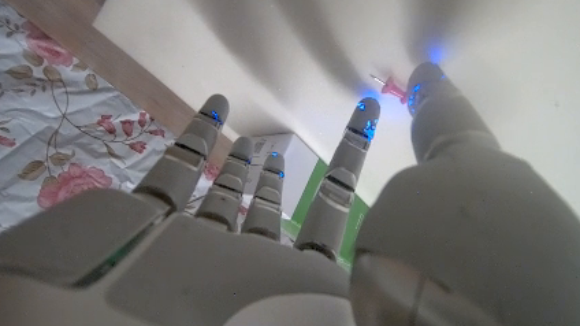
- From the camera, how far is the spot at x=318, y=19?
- around 14.9 cm
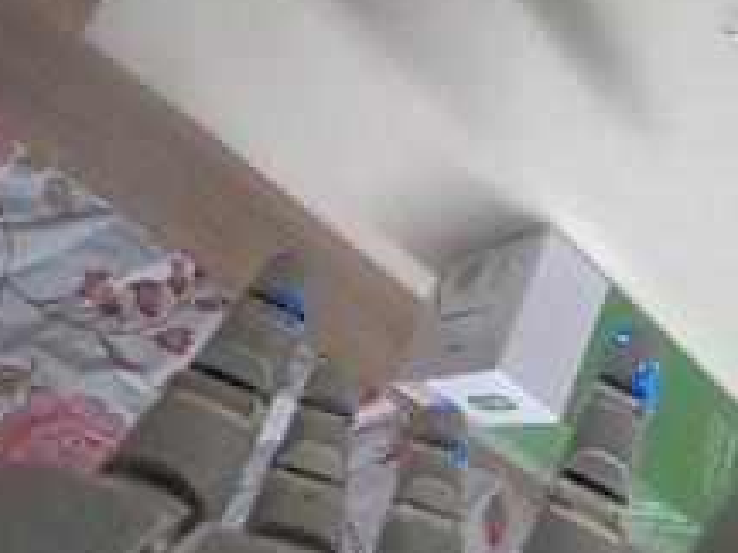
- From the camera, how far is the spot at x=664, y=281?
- around 27.8 cm
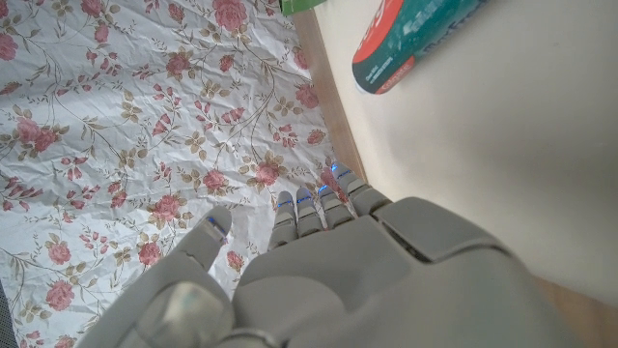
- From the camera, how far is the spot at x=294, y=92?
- around 55.1 cm
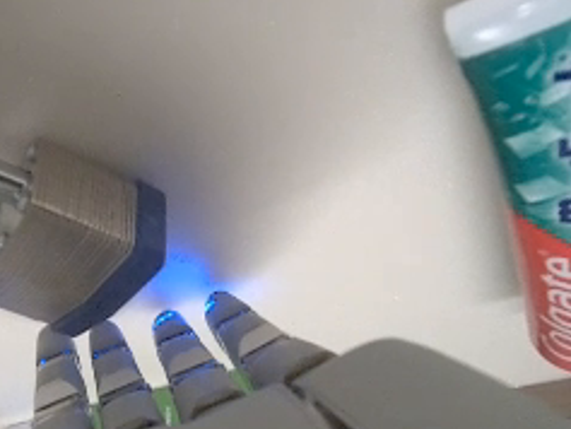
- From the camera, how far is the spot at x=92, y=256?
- around 11.8 cm
